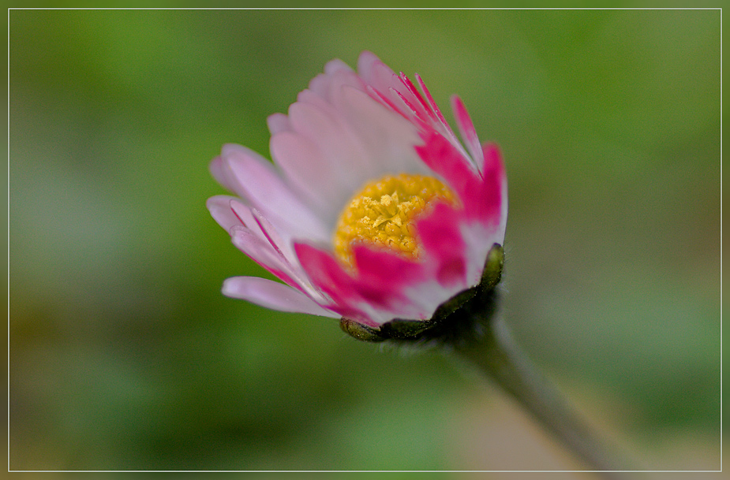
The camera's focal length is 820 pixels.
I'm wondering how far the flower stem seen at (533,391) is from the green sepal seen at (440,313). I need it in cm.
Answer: 1 cm
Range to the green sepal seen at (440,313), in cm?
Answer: 4 cm
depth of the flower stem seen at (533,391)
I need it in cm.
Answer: 5 cm
